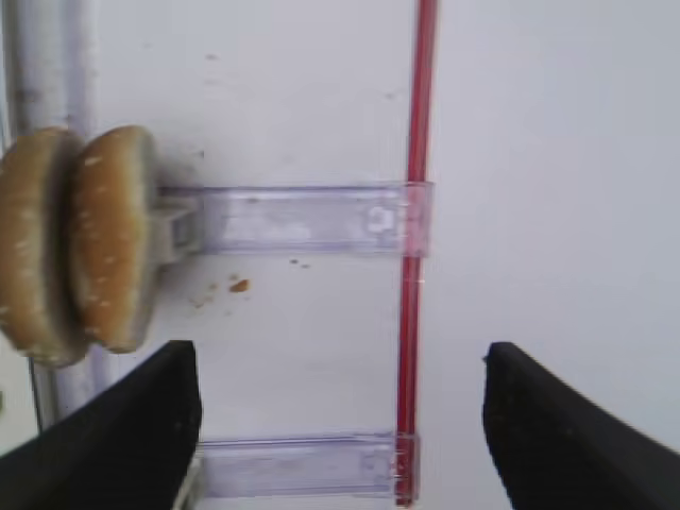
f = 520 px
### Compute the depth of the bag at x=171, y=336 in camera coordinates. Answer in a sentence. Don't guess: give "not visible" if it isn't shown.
not visible

### is there a red strip here
Yes.

